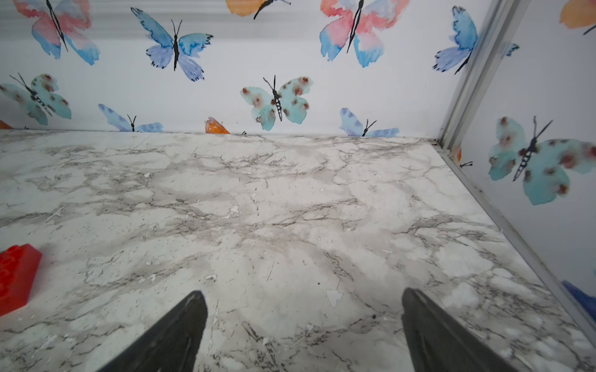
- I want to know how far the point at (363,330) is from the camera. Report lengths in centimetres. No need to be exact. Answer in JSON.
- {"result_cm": 18}
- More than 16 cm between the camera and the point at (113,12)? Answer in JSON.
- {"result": true}
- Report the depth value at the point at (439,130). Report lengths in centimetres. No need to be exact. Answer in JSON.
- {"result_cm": 46}
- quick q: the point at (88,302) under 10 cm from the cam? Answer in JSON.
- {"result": false}
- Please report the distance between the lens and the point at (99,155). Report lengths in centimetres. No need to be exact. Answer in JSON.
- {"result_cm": 40}
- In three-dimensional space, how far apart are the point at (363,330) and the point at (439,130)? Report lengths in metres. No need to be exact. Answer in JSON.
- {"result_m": 0.44}
